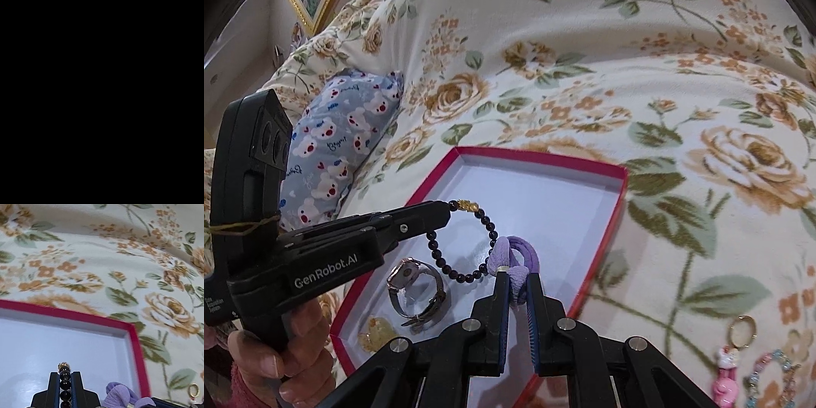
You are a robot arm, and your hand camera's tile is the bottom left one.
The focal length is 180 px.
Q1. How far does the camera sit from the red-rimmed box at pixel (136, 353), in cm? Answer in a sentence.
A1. In this image, the depth of the red-rimmed box at pixel (136, 353) is roughly 21.9 cm.

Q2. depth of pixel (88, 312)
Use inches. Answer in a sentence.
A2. The depth of pixel (88, 312) is 10.7 in.

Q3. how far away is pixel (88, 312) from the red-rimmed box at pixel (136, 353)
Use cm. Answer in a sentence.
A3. The distance from the red-rimmed box at pixel (136, 353) to pixel (88, 312) is 9.9 cm.

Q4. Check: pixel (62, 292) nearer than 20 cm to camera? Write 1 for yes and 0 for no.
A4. 0

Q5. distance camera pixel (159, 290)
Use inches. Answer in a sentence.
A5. In this image, the depth of pixel (159, 290) is roughly 15.3 in.

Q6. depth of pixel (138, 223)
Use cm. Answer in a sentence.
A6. The distance between the lens and pixel (138, 223) is 46.0 cm.

